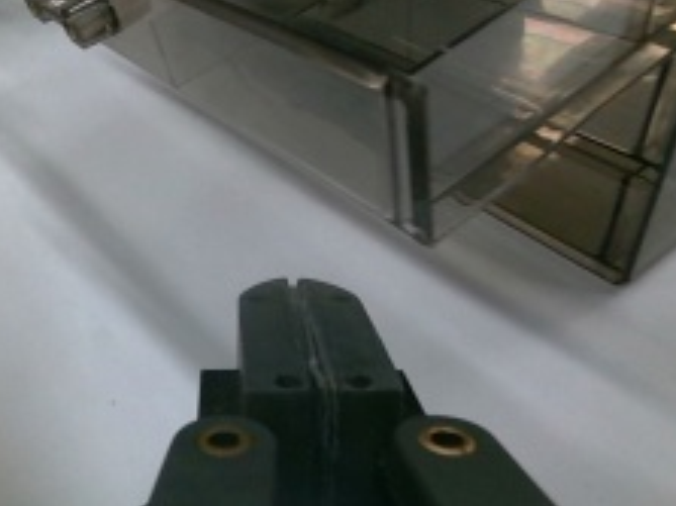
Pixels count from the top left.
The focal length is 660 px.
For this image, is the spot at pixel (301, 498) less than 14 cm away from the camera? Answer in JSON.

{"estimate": true}

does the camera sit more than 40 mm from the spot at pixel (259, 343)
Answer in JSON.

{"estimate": true}

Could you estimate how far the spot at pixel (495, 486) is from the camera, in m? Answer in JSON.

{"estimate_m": 0.064}

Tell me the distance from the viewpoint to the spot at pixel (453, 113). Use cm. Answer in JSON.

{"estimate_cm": 10.1}

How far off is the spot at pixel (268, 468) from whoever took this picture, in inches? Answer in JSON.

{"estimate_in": 2.6}

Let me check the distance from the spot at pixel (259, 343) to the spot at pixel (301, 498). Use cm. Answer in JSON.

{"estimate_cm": 2.2}

